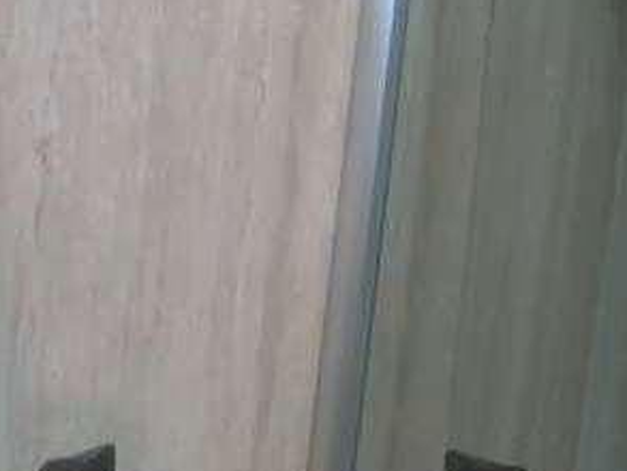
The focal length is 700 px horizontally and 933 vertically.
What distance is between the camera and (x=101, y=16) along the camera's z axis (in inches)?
21.00

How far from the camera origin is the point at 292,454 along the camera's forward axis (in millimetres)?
768

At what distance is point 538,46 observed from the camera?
696 mm

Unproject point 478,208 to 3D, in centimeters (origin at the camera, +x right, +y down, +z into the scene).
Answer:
(16.2, -2.0, 71.5)

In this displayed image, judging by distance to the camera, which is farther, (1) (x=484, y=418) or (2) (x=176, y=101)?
(1) (x=484, y=418)

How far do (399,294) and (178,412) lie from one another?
25.5 centimetres

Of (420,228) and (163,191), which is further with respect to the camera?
(420,228)

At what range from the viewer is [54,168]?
0.521 m

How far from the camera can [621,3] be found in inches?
25.76

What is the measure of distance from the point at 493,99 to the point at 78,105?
16.08 inches

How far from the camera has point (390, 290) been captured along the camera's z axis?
0.760m

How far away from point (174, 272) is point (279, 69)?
0.184 metres

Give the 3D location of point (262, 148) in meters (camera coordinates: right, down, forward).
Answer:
(-0.052, -0.063, 0.677)

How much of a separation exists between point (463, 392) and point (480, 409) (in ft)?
0.069

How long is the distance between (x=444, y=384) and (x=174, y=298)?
11.22 inches

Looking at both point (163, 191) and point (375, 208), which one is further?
point (375, 208)

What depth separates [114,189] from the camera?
0.563 meters

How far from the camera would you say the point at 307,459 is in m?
0.785

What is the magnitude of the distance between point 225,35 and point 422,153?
0.241 m

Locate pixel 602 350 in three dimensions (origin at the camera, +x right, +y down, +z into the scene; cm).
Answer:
(25.3, 7.6, 63.9)

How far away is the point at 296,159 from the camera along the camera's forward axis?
2.342ft
